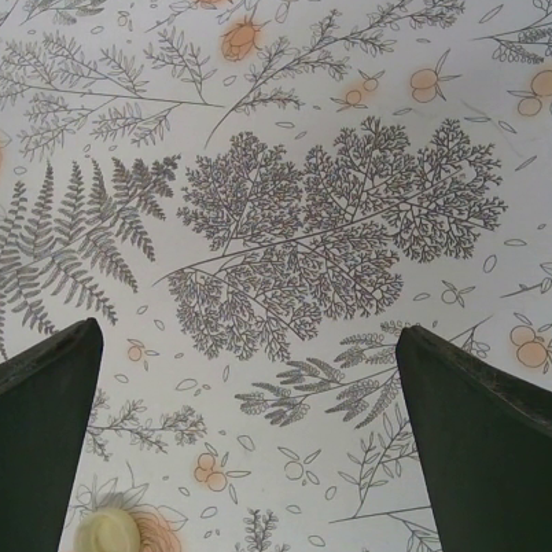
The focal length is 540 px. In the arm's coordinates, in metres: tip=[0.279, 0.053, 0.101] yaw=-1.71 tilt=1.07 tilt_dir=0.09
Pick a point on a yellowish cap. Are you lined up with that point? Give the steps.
Yellowish cap: at (106, 538)
Going straight down, the gripper lands at: (329, 340)
Error right in the picture ~ -0.109 m
Error up in the picture ~ -0.093 m
Picture right, in the arm's axes = (cos(yaw), sin(yaw)) = (cos(-1.71), sin(-1.71)) = (-0.139, -0.990)
Picture up, in the arm's axes = (-sin(yaw), cos(yaw)) = (0.990, -0.139)
Move = error right * picture right + error up * picture up = -0.109 * (-0.139, -0.990) + (-0.093) * (0.990, -0.139) = (-0.077, 0.121) m
Target = tip + move = (0.279, 0.053) + (-0.077, 0.121) = (0.202, 0.174) m
Length of the move = sqrt((-0.077)**2 + 0.121**2) = 0.143 m
Lined up (within 0.02 m)? 0.143 >= 0.02, so no
